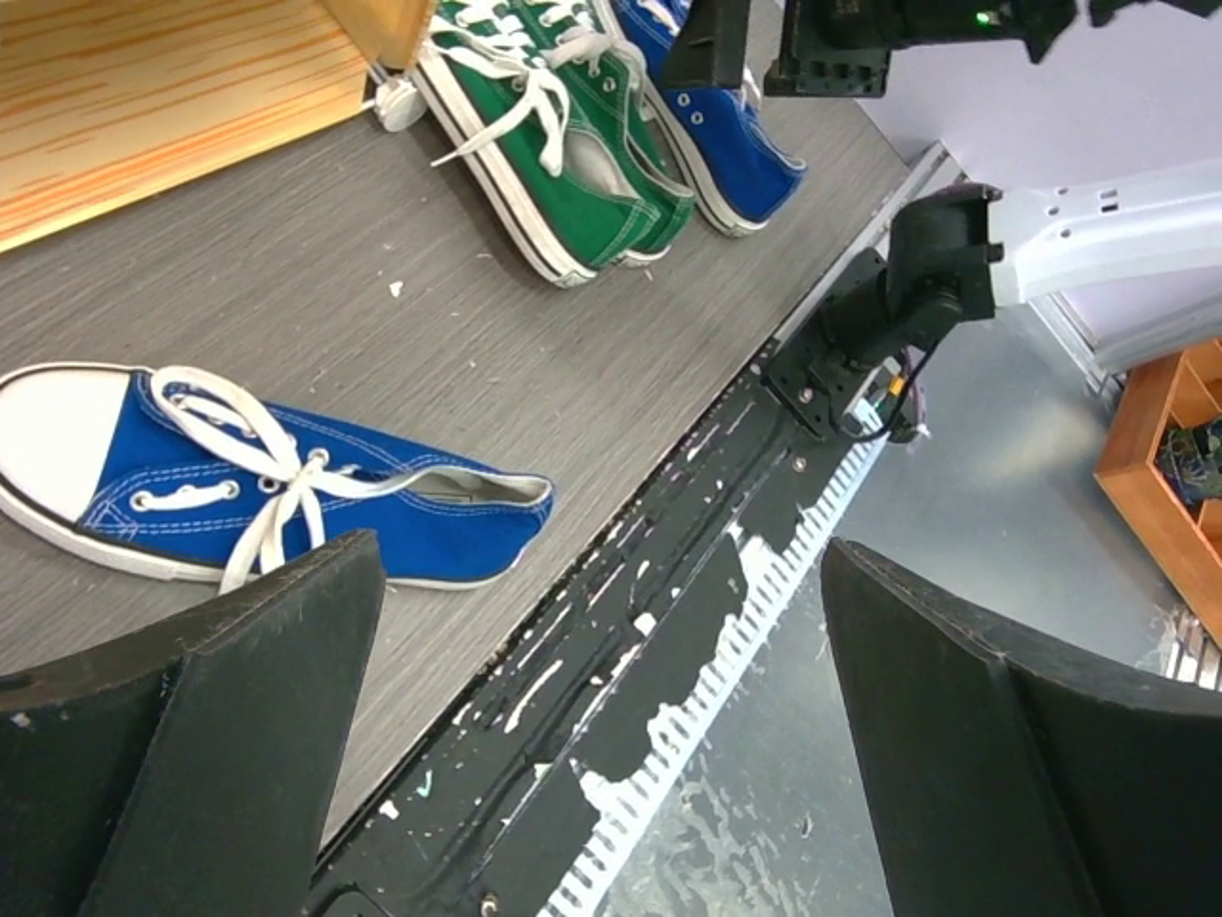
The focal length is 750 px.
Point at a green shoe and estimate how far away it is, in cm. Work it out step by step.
Pixel: (562, 195)
Endpoints: (471, 173), (570, 100)
Size in the image = √((570 − 471)² + (173 − 100)²) = 123 px
Real size ≈ 7.4 cm
Distance from the camera = focal length × real size ÷ size in the image = 750 × 7.4 ÷ 123 = 45.1 cm
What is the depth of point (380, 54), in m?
0.449
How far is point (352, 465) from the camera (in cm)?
35.4
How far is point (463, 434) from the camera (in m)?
0.440
